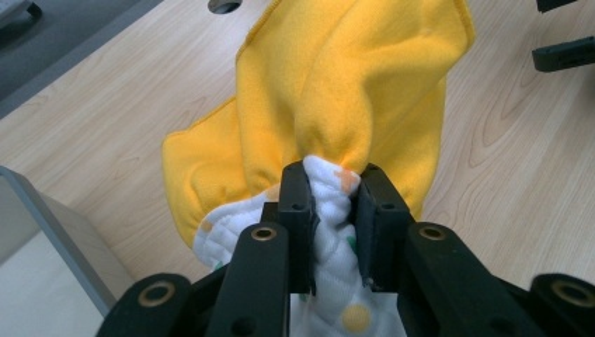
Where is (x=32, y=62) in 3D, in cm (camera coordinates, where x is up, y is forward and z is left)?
(43.2, 123.5, 107.9)

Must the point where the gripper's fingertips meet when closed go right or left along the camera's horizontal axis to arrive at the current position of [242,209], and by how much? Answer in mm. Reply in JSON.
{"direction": "left", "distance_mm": 29}

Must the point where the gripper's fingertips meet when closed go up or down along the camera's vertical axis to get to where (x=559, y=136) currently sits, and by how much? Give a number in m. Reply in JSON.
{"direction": "up", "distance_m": 0.036}

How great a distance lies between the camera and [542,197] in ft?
0.852

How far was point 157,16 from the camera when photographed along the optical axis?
1.369 feet

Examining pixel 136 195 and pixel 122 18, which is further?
pixel 122 18

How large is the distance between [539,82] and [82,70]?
0.530m

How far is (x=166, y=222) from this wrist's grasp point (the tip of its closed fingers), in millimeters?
218

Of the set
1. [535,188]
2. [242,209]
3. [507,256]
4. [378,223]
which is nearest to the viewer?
[378,223]

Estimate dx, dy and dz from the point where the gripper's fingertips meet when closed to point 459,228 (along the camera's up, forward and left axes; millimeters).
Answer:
(-44, 142, -127)

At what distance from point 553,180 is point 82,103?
0.498 m

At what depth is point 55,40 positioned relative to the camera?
1.283 meters

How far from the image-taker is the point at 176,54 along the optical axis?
0.380 m

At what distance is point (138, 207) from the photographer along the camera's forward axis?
0.956ft

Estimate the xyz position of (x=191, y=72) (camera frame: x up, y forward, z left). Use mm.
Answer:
(115, 363, 125)

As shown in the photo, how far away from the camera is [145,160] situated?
1.030 feet

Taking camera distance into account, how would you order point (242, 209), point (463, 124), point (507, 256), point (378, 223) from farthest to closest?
point (463, 124)
point (507, 256)
point (242, 209)
point (378, 223)

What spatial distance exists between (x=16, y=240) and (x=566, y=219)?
0.480m

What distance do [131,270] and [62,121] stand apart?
20.9cm

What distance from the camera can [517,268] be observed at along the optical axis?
9.33 inches

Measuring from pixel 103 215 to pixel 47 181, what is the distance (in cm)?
8.4

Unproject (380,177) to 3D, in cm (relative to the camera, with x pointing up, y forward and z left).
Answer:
(-0.3, 9.1, -2.5)

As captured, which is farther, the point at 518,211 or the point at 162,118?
the point at 162,118

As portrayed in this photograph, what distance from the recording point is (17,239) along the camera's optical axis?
0.902 ft

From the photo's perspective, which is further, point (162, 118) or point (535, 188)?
point (162, 118)

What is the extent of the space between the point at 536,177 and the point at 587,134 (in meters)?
0.071

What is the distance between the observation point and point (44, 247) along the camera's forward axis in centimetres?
28.0
